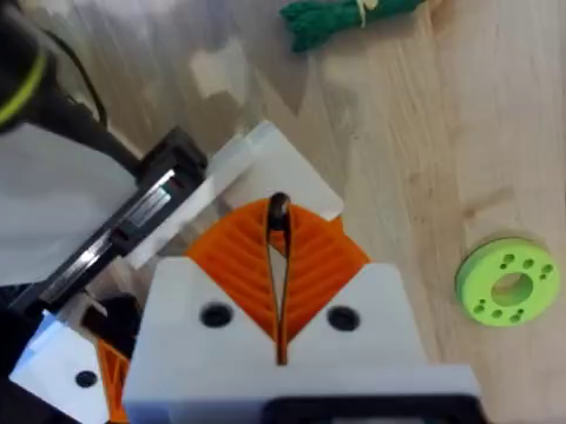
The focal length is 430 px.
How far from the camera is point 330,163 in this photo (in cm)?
36.5

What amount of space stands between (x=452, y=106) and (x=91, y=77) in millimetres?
287

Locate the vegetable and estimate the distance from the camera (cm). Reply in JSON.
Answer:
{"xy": [350, 18], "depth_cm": 30.4}

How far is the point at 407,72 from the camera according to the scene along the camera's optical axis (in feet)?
1.109

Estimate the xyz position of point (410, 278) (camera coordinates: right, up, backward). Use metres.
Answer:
(0.121, -0.063, -0.415)

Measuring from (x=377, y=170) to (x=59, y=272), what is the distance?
266 mm

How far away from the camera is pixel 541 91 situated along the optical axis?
0.348 meters

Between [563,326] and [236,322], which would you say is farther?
[563,326]

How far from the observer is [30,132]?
0.126 m

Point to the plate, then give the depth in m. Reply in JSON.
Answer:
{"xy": [290, 174], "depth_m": 0.197}

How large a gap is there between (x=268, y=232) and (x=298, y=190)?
33mm

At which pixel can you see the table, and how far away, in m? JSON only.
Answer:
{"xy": [475, 153], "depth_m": 0.367}

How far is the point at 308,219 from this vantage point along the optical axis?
0.593 feet

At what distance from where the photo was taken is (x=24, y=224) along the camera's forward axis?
0.139m

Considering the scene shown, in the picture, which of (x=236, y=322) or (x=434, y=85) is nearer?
(x=236, y=322)

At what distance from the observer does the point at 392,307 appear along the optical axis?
14.5cm

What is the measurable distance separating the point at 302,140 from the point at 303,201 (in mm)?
165

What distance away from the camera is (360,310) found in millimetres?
144

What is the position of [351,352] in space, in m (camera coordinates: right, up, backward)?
(0.020, -0.041, -0.128)

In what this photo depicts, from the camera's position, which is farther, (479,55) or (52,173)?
(479,55)
